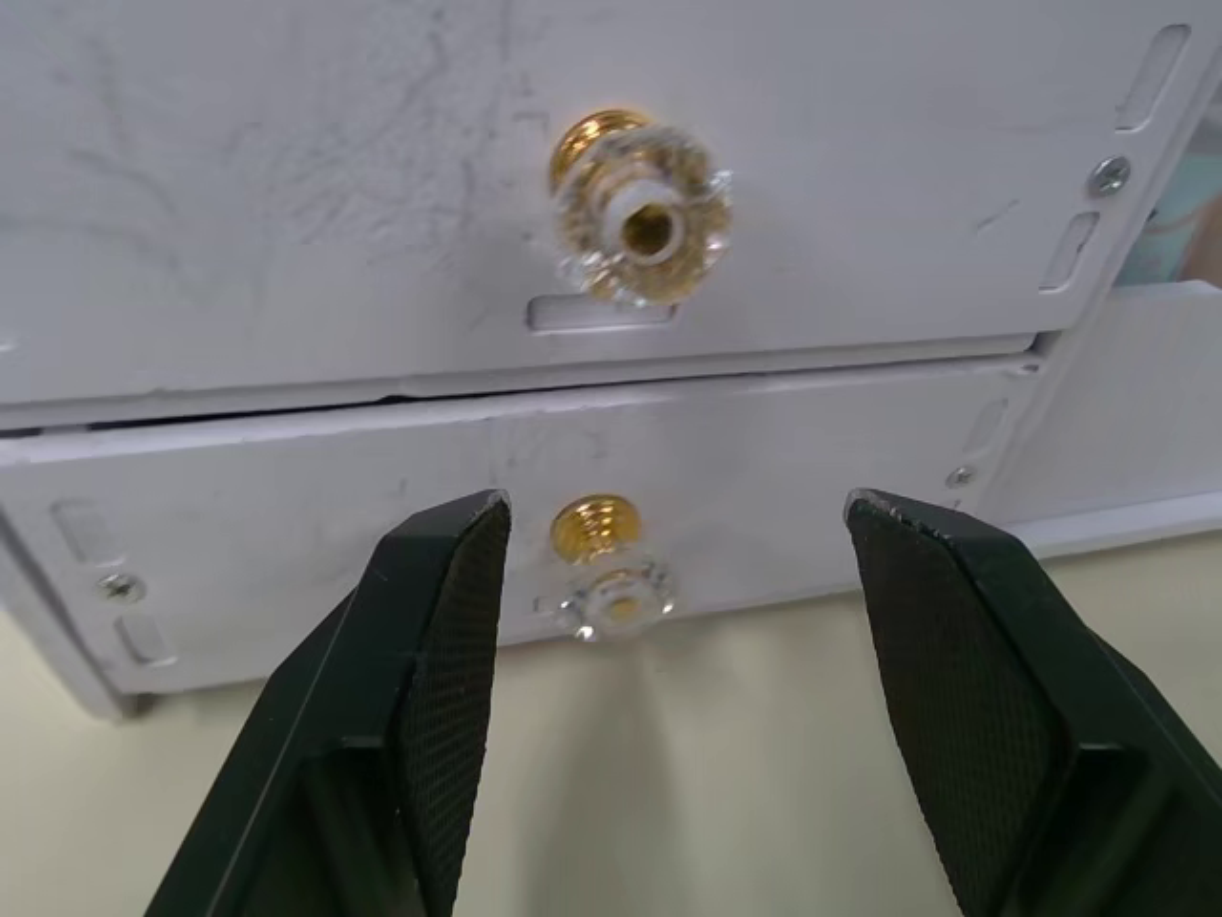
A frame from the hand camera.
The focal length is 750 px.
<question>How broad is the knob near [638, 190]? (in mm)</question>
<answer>Approx. 19 mm</answer>
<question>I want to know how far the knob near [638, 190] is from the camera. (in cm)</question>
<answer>Approx. 8 cm</answer>
